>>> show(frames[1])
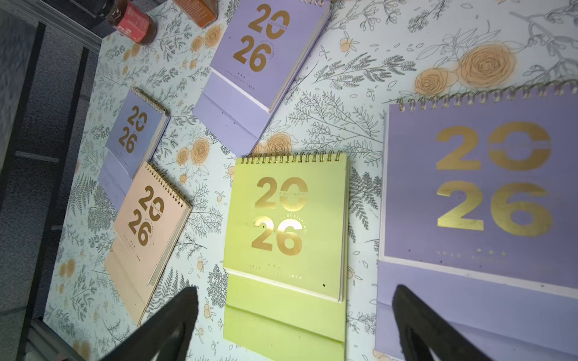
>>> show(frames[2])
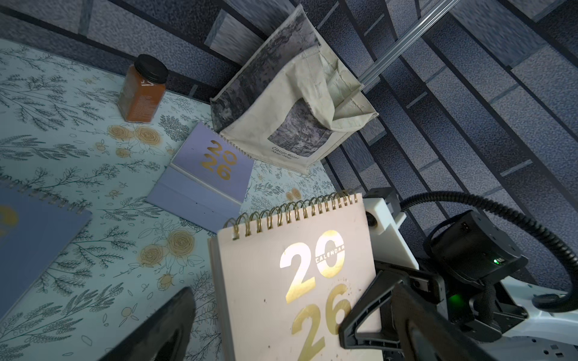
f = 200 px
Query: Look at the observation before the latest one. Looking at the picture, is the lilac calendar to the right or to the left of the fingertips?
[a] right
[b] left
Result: a
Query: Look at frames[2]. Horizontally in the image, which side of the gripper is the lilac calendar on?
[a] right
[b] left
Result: b
